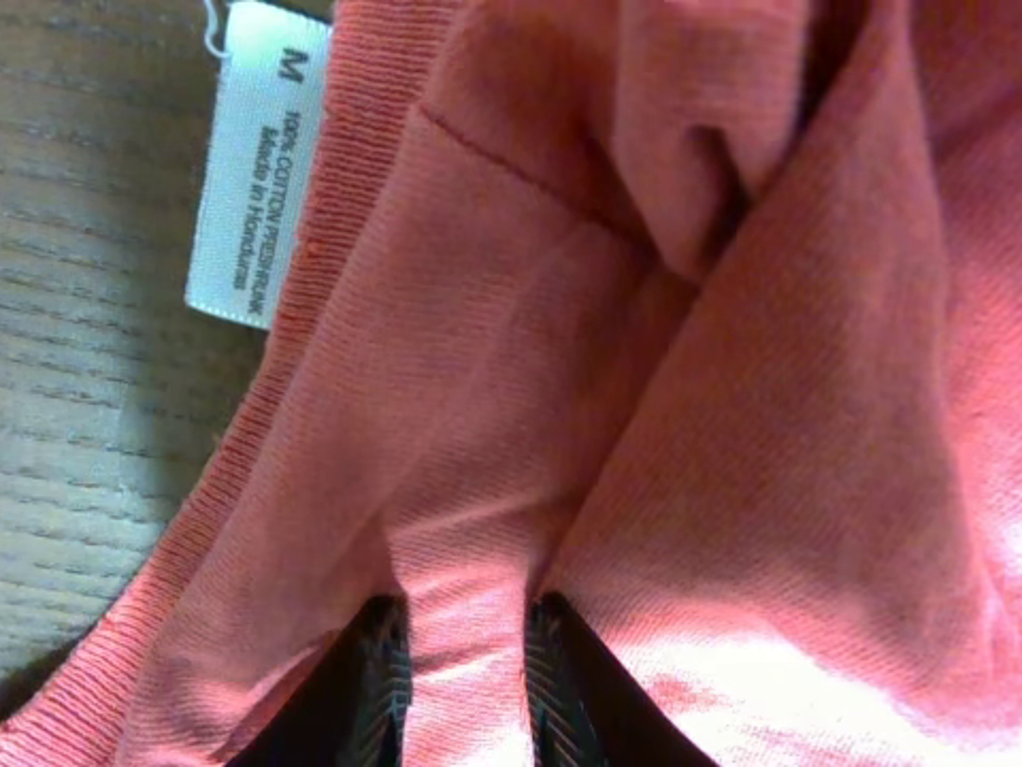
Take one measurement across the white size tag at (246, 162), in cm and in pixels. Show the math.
Physical size: about 1.1 cm
Opposite edges: (206, 157), (310, 171)
Size in the image = sqrt((310 - 206)^2 + (171 - 157)^2) = 105 px
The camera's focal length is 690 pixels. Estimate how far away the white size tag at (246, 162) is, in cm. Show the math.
Depth = focal length * physical size / size in the image = 690 * 1.1 / 105 = 7.2 cm
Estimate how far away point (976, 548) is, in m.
0.09
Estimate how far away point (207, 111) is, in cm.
6.9
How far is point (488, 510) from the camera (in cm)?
8.9
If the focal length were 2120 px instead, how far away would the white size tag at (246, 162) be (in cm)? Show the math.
Depth = focal length * physical size / size in the image = 2120 * 1.1 / 105 = 22.2 cm
